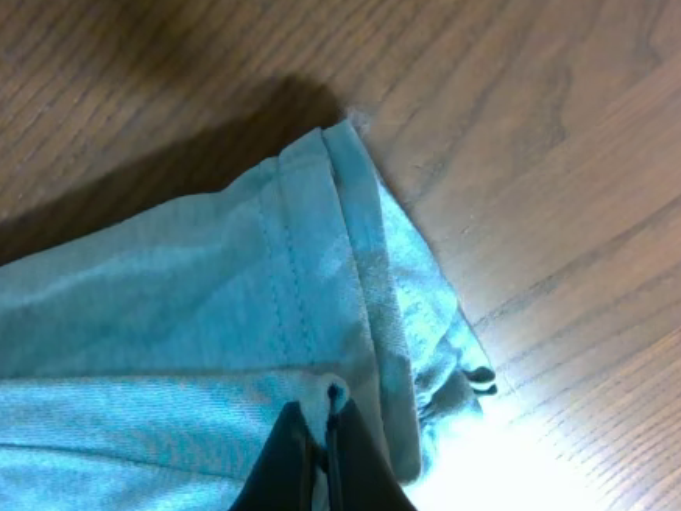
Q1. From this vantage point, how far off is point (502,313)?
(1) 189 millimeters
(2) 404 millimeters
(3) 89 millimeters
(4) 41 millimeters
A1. (1)

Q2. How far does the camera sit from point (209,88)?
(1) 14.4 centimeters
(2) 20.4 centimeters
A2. (1)

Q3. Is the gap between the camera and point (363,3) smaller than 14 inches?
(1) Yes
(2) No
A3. (1)

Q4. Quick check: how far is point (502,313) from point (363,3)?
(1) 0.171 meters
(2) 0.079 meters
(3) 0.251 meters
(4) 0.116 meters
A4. (4)

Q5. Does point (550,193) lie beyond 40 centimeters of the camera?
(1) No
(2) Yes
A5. (1)

